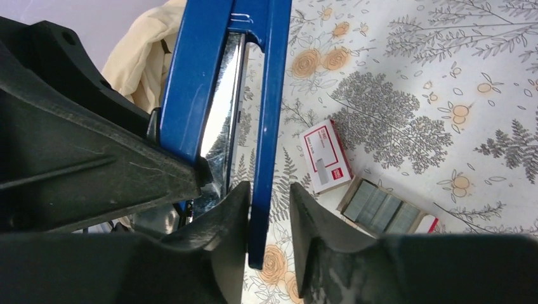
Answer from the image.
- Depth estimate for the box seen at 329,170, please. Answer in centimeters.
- 26.6 centimeters.
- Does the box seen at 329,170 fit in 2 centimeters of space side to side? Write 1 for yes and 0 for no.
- 0
